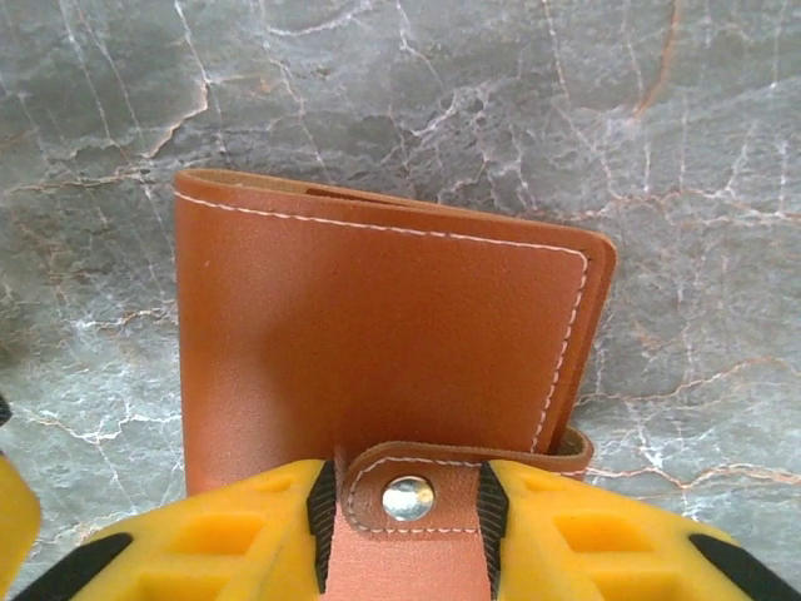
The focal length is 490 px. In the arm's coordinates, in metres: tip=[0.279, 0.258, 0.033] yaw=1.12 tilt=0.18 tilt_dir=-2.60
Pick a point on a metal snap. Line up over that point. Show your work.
Metal snap: pixel (409, 500)
Going straight down, the gripper lands at: (407, 480)
Error right in the image ≈ 0.000 m
Error up in the image ≈ 0.001 m
Image right, in the arm's axes = (cos(yaw), sin(yaw)) = (cos(1.12), sin(1.12)) = (0.436, 0.900)
Image up, in the arm's axes = (-sin(yaw), cos(yaw)) = (-0.900, 0.436)
Move = error right · image right + error up · image up = 0.000 · (0.436, 0.900) + 0.001 · (-0.900, 0.436) = (-0.001, 0.000) m
New position = tip + move = (0.279, 0.258) + (-0.001, 0.000) = (0.278, 0.258) m
Distance to move = √((-0.001)² + 0.000²) = 0.001 m
Lined up before the move (within 0.02 m)? 0.001 < 0.02, so yes
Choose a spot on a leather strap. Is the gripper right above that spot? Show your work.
Leather strap: pixel (409, 532)
Going straight down, the gripper lands at: (407, 480)
Error right in the image ≈ 0.000 m
Error up in the image ≈ -0.008 m
Image right, in the arm's axes = (cos(yaw), sin(yaw)) = (cos(1.12), sin(1.12)) = (0.436, 0.900)
Image up, in the arm's axes = (-sin(yaw), cos(yaw)) = (-0.900, 0.436)
Move = error right · image right + error up · image up = 0.000 · (0.436, 0.900) + (-0.008) · (-0.900, 0.436) = (0.007, -0.003) m
New position = tip + move = (0.279, 0.258) + (0.007, -0.003) = (0.286, 0.255) m
Distance to move = √(0.007² + (-0.003)²) = 0.008 m
Lined up (within 0.02 m)? 0.008 < 0.02, so yes
